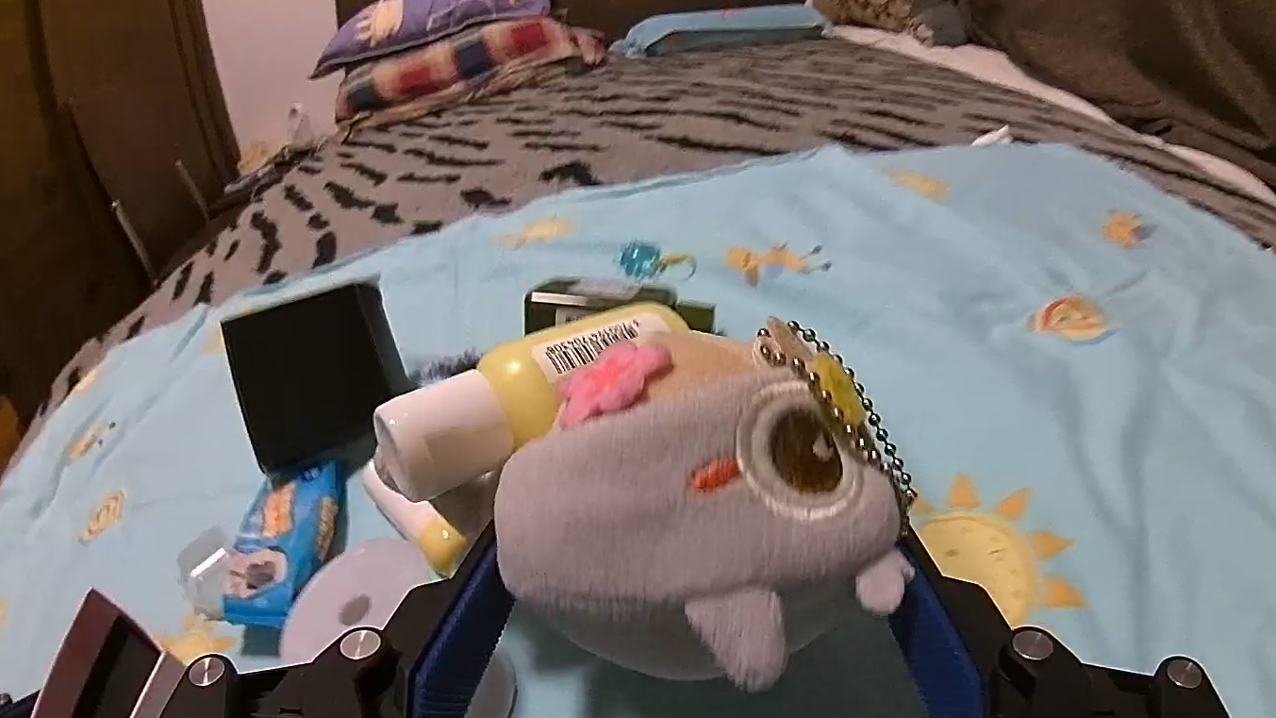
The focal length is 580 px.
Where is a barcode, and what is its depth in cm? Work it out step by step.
Pixel: (563, 355)
Edge pixels: (546, 362), (639, 332)
Size in pixels = √((639 - 546)² + (362 - 332)²) = 98 px
Actual size ≈ 2.4 cm
Depth = focal length × actual size / size in pixels = 580 × 2.4 / 98 = 14.2 cm
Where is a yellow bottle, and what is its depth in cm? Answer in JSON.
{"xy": [448, 431], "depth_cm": 11.5}
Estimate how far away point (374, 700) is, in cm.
6.2
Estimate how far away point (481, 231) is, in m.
0.42
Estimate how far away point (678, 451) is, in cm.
8.2
